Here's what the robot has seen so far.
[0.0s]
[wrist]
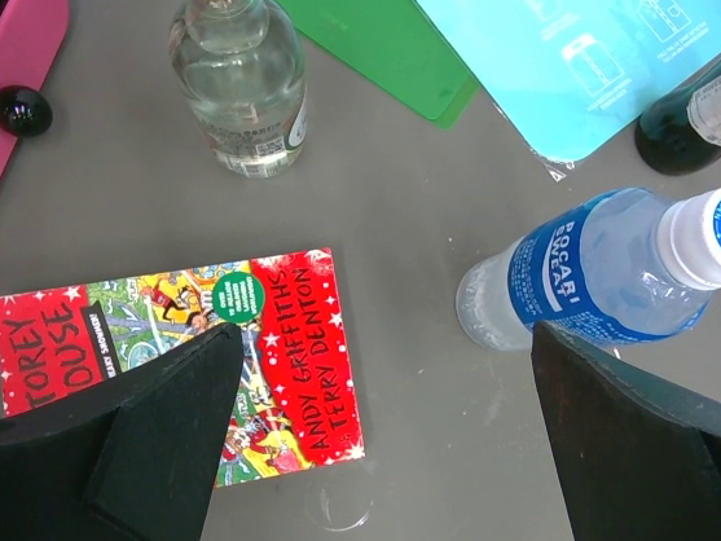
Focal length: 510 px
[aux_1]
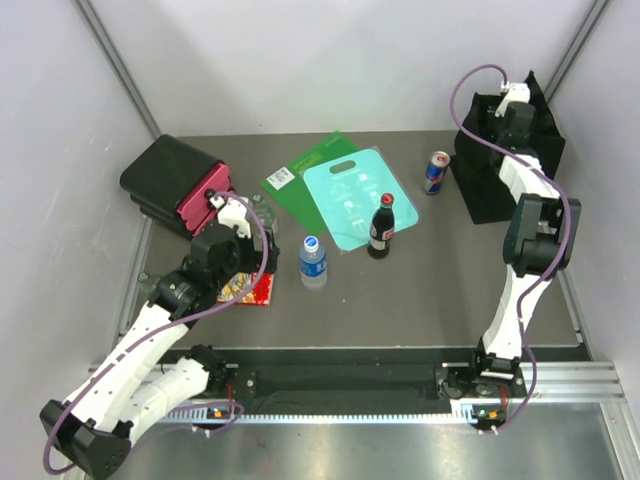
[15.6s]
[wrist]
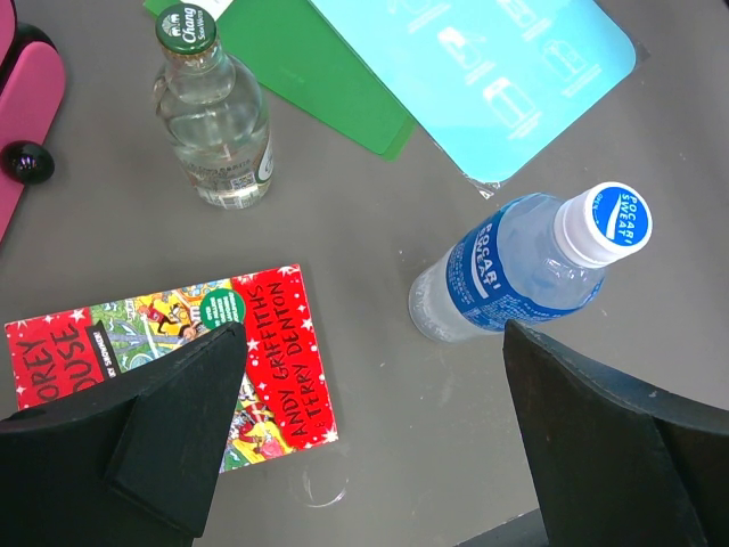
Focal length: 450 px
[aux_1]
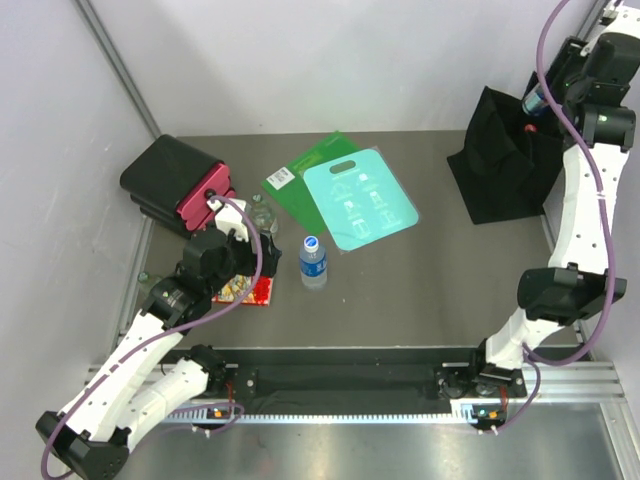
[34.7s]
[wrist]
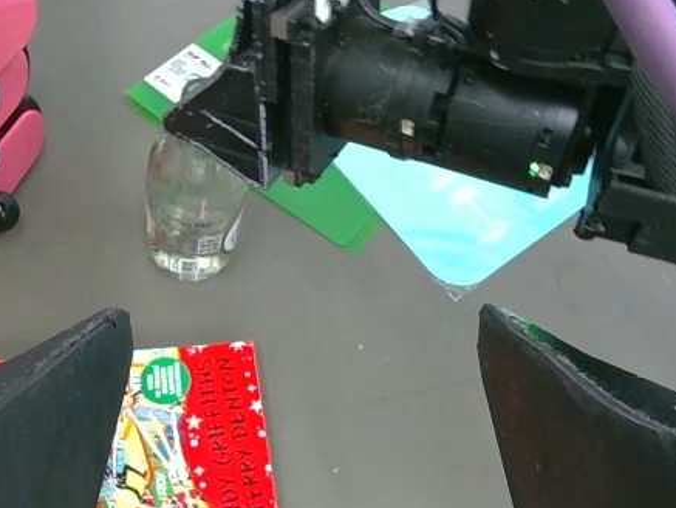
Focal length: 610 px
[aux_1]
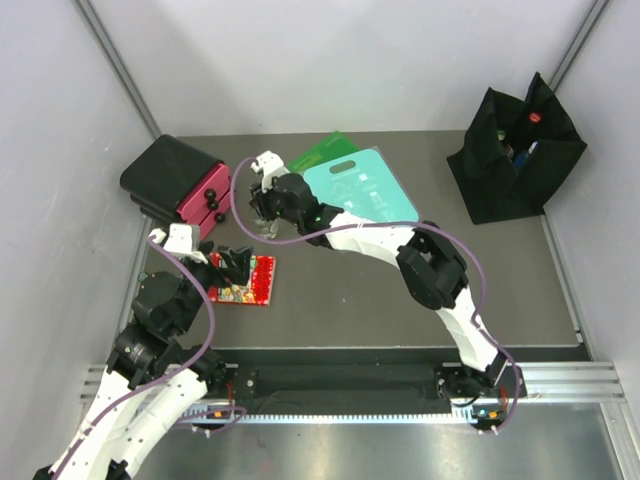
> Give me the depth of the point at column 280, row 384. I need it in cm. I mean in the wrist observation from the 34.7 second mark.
Approximately 42.5 cm.
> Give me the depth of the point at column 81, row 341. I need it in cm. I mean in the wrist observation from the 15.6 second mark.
Estimated at 29.8 cm.
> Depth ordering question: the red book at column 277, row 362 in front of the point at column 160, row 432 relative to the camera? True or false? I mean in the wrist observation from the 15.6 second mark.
False
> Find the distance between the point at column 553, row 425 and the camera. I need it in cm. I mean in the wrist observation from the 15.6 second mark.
It's 10.6 cm away.
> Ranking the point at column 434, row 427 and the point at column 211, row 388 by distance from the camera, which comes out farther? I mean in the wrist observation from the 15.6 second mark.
It's the point at column 434, row 427.
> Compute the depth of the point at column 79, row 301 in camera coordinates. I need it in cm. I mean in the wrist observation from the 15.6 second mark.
Depth: 32.4 cm.
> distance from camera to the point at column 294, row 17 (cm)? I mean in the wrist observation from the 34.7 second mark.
Looks like 23.6 cm.
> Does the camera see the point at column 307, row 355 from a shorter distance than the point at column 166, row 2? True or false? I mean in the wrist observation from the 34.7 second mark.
True
